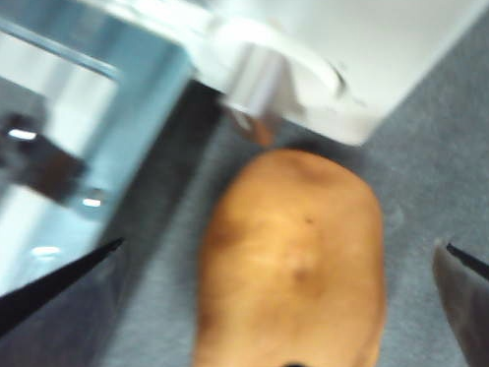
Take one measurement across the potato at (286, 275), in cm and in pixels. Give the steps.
Physical span ~ 5.9 cm
Opposite edges: (197, 275), (384, 275)
Span in the image = 384 - 197 = 187 px
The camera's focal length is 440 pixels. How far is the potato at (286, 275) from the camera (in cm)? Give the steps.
Distance = focal length * physical span / span in the image = 440 * 5.9 / 187 = 13.9 cm
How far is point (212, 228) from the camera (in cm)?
14.4
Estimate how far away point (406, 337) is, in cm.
17.8
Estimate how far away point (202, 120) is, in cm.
19.3
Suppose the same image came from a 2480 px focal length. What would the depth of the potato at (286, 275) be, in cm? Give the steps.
Distance = focal length * physical span / span in the image = 2480 * 5.9 / 187 = 78.2 cm
